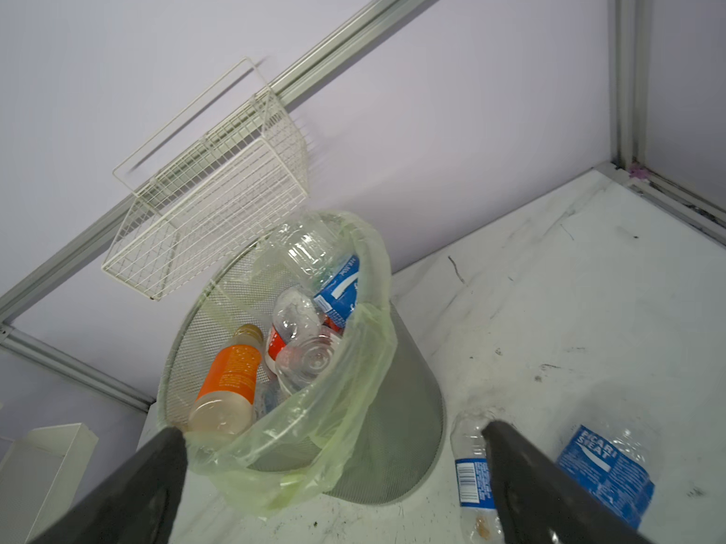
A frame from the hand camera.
left/right shift for the blue label at column 615, row 479:
25 cm to the right
tool tip to the blue label at column 615, row 479 along axis:
10 cm
fingers-to-blue label at column 615, row 479 vertical offset, tool frame:
20 cm down
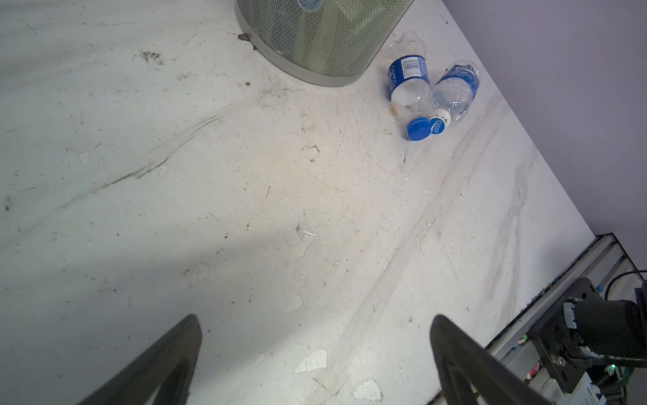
left/right shift for the bottle at column 405, row 52:
14 cm to the right
tool tip to the bottle at column 405, row 52 along axis:
34 cm
fingers-to-bottle at column 405, row 52 vertical offset, tool frame:
12 cm up
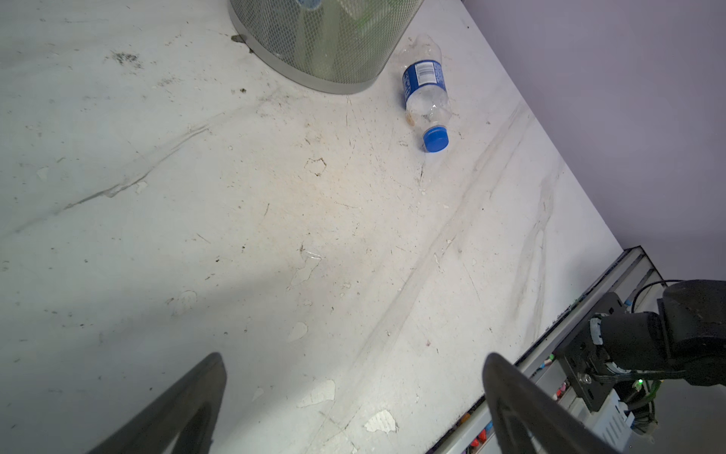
left/right shift for the bottle:
10 cm to the right
tool tip to the bottle along axis:
31 cm
fingers-to-bottle vertical offset, tool frame:
7 cm up
